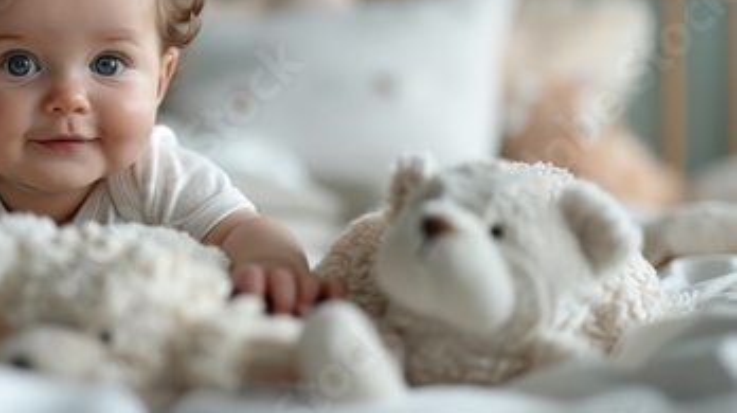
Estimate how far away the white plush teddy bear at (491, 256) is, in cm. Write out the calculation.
Endpoints: (317, 269), (656, 272)
True size: about 17.5 cm
Size in pixels = sqrt((656 - 317)^2 + (272 - 269)^2) = 339 px
Focal length: about 1350 px
Distance = focal length * true size / size in pixels = 1350 * 17.5 / 339 = 69.7 cm
